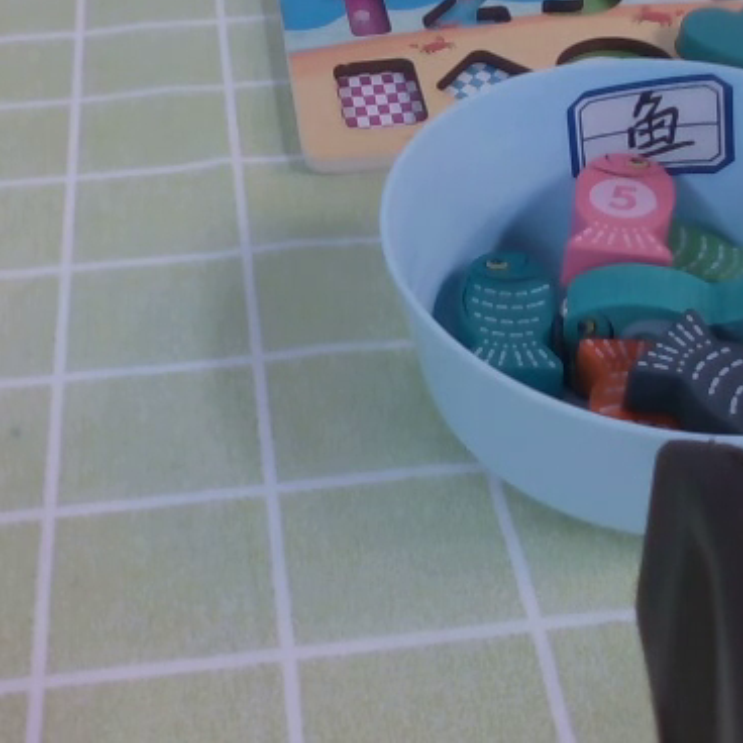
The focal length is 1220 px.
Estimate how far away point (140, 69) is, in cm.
45.5
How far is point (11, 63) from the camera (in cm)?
46.4
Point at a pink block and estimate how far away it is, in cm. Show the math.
Pixel: (622, 206)
Edge pixels: (574, 218), (669, 221)
Span in pixels = √((669 − 574)² + (221 − 218)²) = 95 px
True span ≈ 2.4 cm
Distance = focal length × true span / span in pixels = 1220 × 2.4 / 95 = 30.8 cm
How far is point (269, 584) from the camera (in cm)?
28.2
